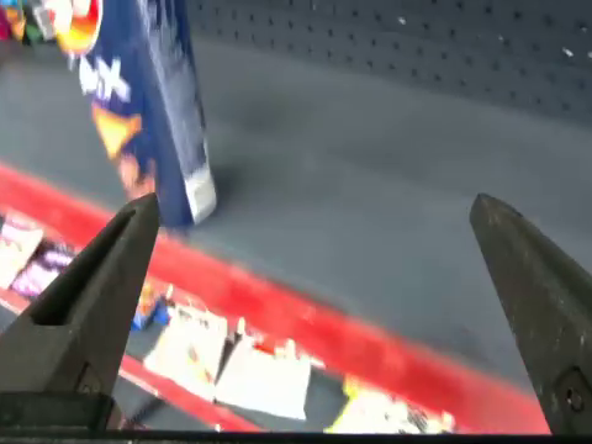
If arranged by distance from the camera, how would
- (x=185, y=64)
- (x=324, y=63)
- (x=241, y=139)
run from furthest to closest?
(x=324, y=63), (x=241, y=139), (x=185, y=64)

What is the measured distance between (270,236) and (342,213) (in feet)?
0.195

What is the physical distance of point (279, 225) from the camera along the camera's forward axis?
30.0cm

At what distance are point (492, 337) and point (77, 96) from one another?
45.5 cm

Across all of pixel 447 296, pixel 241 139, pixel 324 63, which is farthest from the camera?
pixel 324 63

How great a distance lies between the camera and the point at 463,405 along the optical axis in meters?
0.243

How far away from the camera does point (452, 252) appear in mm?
291

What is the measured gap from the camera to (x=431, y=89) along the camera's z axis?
0.450 metres

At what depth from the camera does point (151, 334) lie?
26.82 inches

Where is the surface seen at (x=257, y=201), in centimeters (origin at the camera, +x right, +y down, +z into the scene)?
(-3.1, -1.6, 31.8)

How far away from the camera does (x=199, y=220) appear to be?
28.8 centimetres

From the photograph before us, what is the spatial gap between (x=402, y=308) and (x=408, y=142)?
0.183 meters

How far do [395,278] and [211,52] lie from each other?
1.276 feet

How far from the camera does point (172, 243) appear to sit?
0.291 m

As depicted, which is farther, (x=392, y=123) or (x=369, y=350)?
(x=392, y=123)

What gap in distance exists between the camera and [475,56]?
16.35 inches

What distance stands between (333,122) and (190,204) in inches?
7.58

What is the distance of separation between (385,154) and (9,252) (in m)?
0.767

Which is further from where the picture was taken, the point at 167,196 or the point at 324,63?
the point at 324,63

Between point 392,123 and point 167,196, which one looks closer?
point 167,196

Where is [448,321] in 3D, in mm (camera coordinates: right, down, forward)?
(93, 61, 252)

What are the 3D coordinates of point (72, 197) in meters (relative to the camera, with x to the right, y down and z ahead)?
(-0.182, -0.020, 0.323)

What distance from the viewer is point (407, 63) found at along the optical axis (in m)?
0.446
